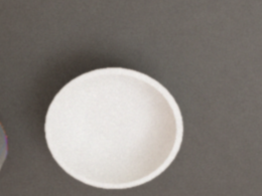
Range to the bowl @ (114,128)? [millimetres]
The camera is 256 millimetres from the bowl @ (114,128).
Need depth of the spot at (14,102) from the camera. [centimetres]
Roughly 25.1 centimetres from the viewpoint.
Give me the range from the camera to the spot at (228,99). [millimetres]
That's 254 millimetres.
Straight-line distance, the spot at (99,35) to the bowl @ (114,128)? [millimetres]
Just about 61 millimetres.
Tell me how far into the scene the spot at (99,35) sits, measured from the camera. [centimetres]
The depth is 23.5 centimetres.
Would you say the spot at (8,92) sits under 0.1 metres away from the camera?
no
